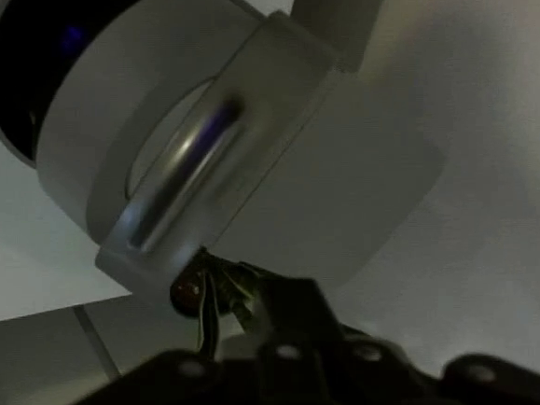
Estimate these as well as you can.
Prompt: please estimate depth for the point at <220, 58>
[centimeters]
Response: about 23.4 centimeters

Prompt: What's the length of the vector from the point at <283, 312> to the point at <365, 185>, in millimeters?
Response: about 262 millimeters

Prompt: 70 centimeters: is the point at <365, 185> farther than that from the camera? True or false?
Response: false

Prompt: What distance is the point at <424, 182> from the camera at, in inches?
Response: about 17.1 inches

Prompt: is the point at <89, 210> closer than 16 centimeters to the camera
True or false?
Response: false

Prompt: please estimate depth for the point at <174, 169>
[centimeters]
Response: about 22.1 centimeters

